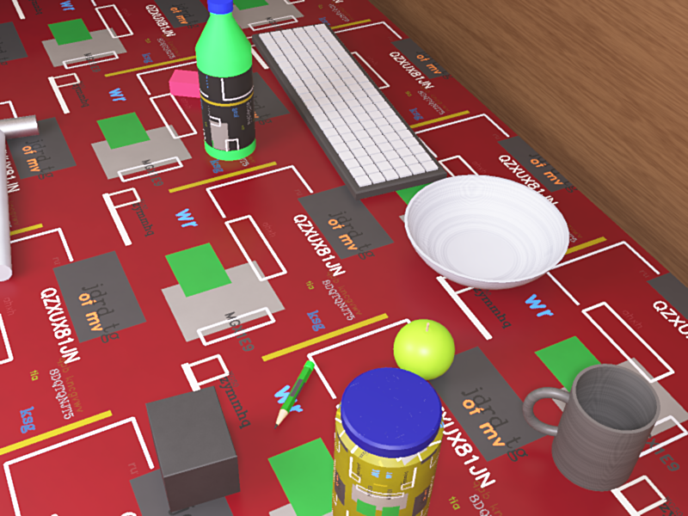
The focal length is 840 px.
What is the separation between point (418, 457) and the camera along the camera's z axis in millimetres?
632

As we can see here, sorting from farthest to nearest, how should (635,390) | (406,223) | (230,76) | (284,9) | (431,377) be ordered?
(284,9)
(230,76)
(406,223)
(431,377)
(635,390)

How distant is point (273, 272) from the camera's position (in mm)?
968

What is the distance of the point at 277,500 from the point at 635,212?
2.179 ft

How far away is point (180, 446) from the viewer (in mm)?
723

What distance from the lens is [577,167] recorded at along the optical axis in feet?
4.032

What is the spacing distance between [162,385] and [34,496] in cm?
15.8

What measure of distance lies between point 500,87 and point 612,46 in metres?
0.273

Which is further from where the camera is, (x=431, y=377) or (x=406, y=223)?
(x=406, y=223)

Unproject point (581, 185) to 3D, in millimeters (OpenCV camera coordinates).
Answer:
(350, -107, 1232)

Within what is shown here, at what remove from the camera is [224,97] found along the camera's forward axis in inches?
41.57

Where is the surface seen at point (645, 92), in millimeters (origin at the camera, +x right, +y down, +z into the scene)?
(383, -210, 1064)

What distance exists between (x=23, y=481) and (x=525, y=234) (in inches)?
24.15

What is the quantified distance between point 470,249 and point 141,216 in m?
0.405

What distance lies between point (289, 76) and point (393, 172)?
0.271m

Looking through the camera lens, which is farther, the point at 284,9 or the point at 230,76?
the point at 284,9

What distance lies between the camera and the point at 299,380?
84.2 centimetres

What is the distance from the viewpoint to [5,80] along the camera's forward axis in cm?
124.9

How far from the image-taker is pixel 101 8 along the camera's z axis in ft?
4.677

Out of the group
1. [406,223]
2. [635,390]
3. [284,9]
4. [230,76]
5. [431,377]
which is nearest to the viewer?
[635,390]

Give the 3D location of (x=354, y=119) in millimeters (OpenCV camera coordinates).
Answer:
(15, -193, 1173)

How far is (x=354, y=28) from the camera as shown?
1403 millimetres

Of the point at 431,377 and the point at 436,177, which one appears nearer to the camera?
the point at 431,377
